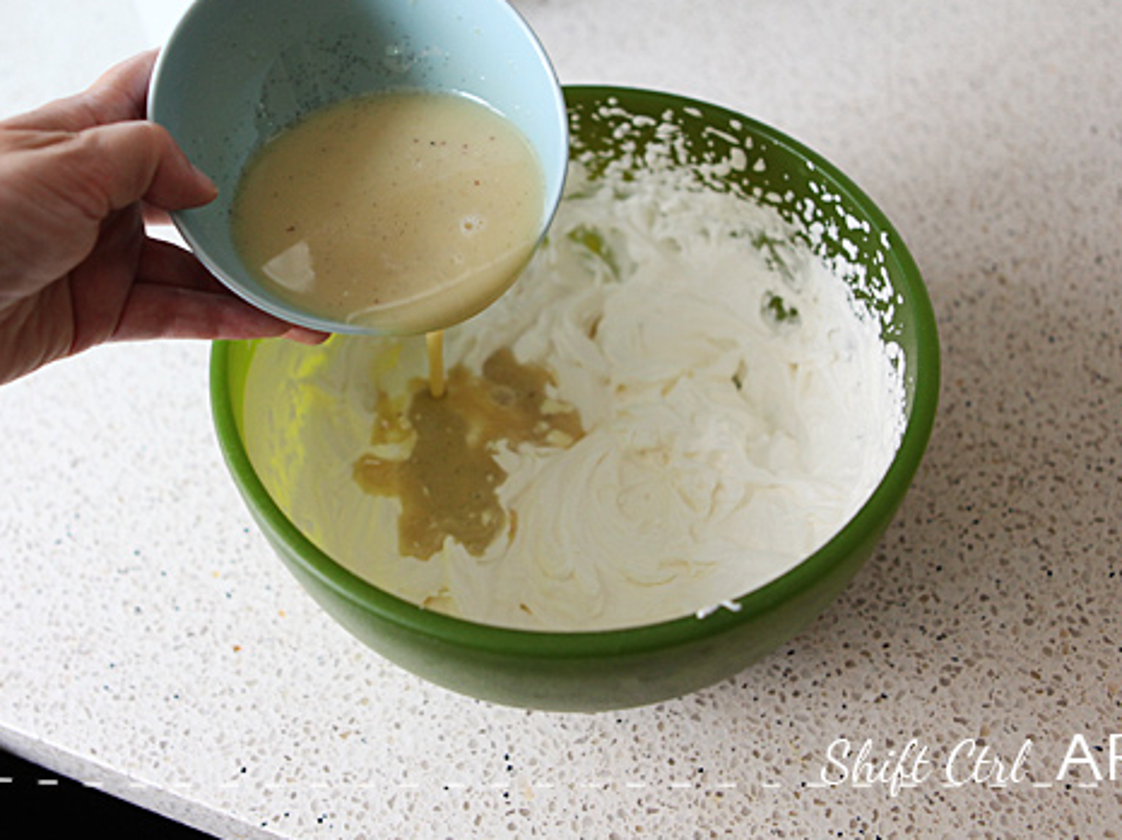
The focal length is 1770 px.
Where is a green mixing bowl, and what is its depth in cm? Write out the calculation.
Position in the image: (687, 636)
Endpoints: (434, 679), (867, 203)
Apparent size = √((867 − 434)² + (679 − 203)²) = 643 px
Real size ≈ 21.5 cm
Depth = focal length × real size ÷ apparent size = 1770 × 21.5 ÷ 643 = 59.2 cm
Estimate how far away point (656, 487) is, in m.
0.720
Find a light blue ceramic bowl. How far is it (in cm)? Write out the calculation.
Position in the image: (333, 58)
Endpoints: (150, 116), (521, 20)
Apparent size = √((521 − 150)² + (116 − 20)²) = 383 px
Real size ≈ 14.5 cm
Depth = focal length × real size ÷ apparent size = 1770 × 14.5 ÷ 383 = 67.0 cm
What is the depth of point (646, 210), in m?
0.782
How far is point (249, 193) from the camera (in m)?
0.675
